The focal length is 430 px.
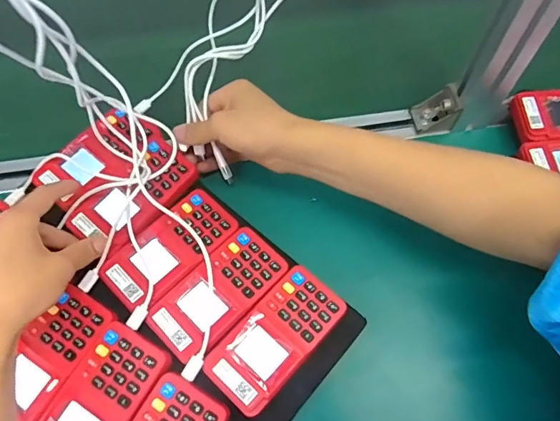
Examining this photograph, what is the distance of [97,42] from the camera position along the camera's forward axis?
2.295 ft

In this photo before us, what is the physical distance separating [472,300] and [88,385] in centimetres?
34.0

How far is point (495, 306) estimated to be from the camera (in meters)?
0.386

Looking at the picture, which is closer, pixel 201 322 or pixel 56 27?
pixel 56 27

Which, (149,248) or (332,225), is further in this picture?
(332,225)

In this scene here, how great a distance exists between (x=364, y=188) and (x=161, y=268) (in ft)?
0.624

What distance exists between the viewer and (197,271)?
379 mm

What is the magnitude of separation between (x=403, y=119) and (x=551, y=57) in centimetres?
37.7

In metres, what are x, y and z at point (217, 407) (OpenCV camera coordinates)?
(-0.047, 0.150, 0.323)

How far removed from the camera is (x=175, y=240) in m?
0.393

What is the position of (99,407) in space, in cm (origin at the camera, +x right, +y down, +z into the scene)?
(-13.7, 15.0, 32.6)

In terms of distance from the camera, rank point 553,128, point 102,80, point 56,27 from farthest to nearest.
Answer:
point 553,128 → point 102,80 → point 56,27

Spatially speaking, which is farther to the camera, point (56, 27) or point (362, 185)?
point (362, 185)

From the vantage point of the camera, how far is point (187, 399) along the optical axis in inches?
12.79

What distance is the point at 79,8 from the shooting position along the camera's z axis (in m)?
0.687

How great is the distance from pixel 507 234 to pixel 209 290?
0.245 meters

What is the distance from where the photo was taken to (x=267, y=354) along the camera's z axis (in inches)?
13.63

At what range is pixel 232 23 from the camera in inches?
18.29

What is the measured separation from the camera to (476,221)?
13.18 inches

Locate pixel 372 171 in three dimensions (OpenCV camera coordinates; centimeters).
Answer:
(7.6, -3.1, 35.1)

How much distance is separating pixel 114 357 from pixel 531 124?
449 mm

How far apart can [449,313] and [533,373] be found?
3.33 inches

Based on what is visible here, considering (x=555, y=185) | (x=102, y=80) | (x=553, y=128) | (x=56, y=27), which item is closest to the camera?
(x=56, y=27)
